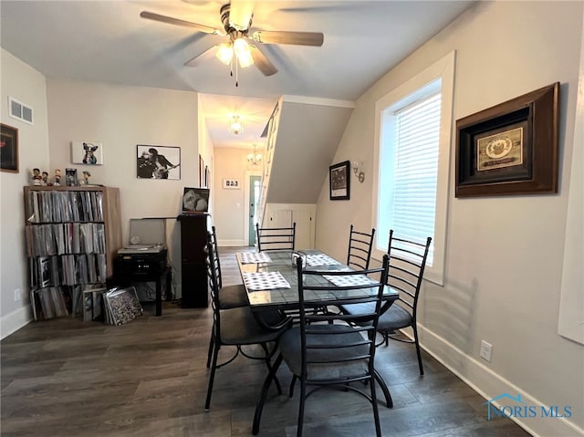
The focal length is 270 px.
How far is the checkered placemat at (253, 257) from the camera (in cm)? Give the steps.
Endpoints: (238, 257), (270, 258)
Real size ≈ 28.4 cm
Apparent size = √((270 - 238)² + (258 - 257)²) = 32 px
Distance from the camera = focal length · real size / apparent size = 270 · 28.4 / 32 = 239.6 cm
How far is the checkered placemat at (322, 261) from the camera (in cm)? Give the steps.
Endpoints: (306, 262), (337, 261)
Real size ≈ 28.5 cm
Apparent size = √((337 - 306)² + (262 - 261)²) = 31 px
Distance from the camera = focal length · real size / apparent size = 270 · 28.5 / 31 = 248.2 cm
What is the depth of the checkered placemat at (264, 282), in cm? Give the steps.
Endpoints: (243, 282), (286, 279)
Real size ≈ 27.8 cm
Apparent size = √((286 - 243)² + (282 - 279)²) = 43 px
Distance from the camera = focal length · real size / apparent size = 270 · 27.8 / 43 = 174.6 cm
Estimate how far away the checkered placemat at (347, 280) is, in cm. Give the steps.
Endpoints: (323, 275), (377, 282)
Real size ≈ 38.0 cm
Apparent size = √((377 - 323)² + (282 - 275)²) = 54 px
Distance from the camera = focal length · real size / apparent size = 270 · 38.0 / 54 = 190.0 cm
